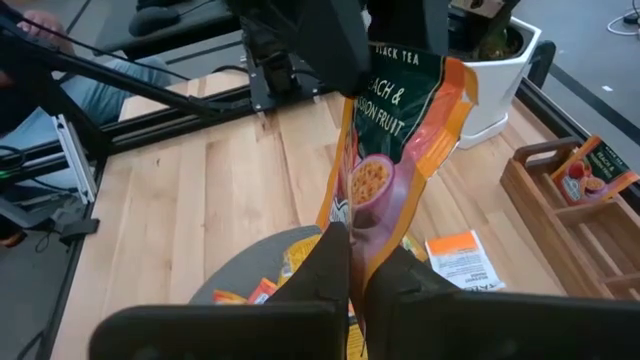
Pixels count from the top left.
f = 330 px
| jaw tip to the red-orange Ahmad Tea sachet at column 594, row 175 distance | 38.3 cm |
| the brown wooden compartment tray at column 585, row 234 left-right relation to gripper | right |
| end effector to the brown wooden compartment tray axial | 22.2 cm |
